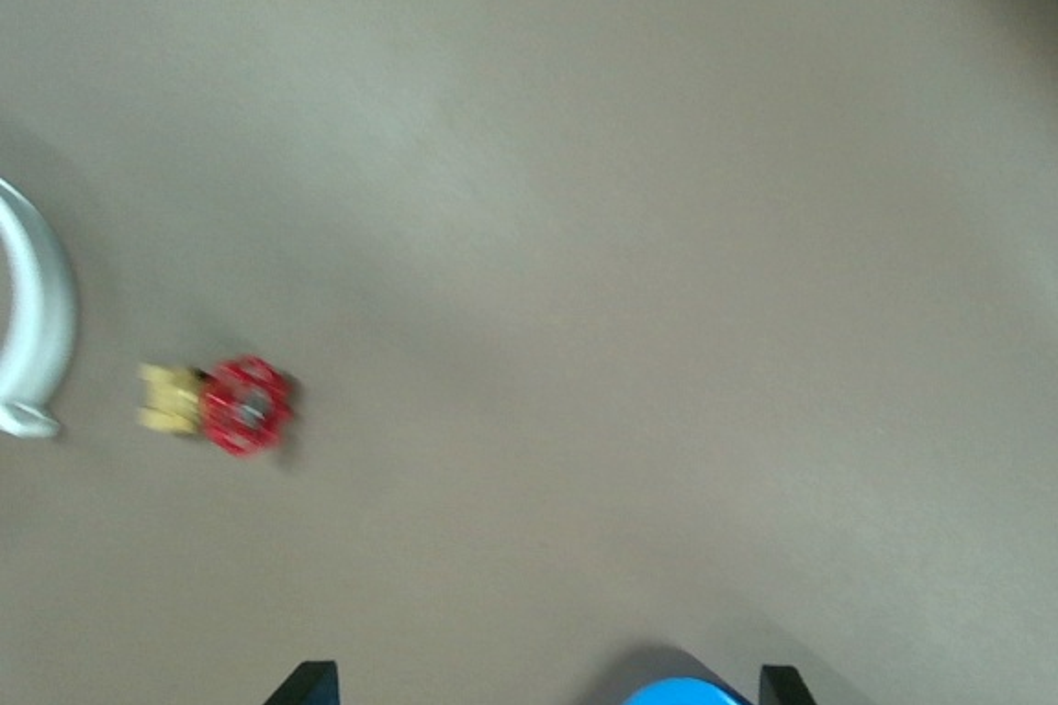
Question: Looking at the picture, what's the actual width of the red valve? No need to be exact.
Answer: Roughly 5 cm.

